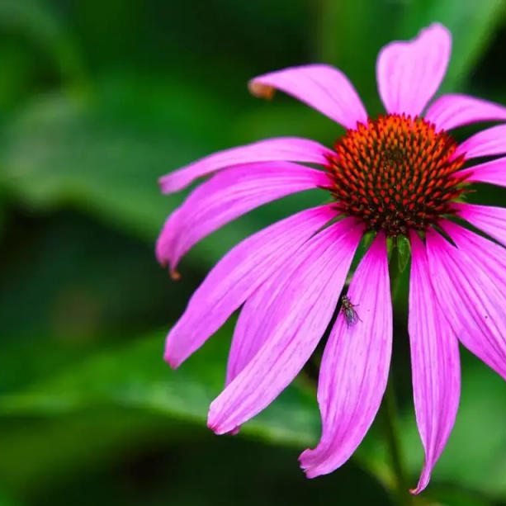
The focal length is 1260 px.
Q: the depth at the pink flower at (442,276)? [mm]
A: 235 mm
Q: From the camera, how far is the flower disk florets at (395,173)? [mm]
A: 257 mm
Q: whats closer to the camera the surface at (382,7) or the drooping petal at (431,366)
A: the drooping petal at (431,366)
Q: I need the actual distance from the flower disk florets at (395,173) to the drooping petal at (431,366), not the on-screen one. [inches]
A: 2.0 in
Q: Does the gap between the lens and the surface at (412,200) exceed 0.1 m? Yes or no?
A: yes
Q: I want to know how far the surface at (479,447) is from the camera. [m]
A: 0.342 m
